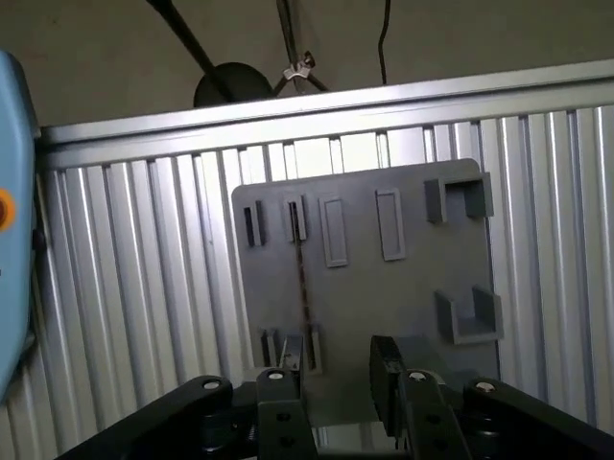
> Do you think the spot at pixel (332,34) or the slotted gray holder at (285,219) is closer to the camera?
The slotted gray holder at (285,219).
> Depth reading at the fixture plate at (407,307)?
12.6in.
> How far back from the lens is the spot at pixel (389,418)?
4.6in.
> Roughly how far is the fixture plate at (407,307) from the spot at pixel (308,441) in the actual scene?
10.1in.
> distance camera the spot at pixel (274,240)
12.6in.
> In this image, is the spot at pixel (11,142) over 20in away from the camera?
No.
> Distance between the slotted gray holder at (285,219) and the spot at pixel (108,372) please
8.4in.
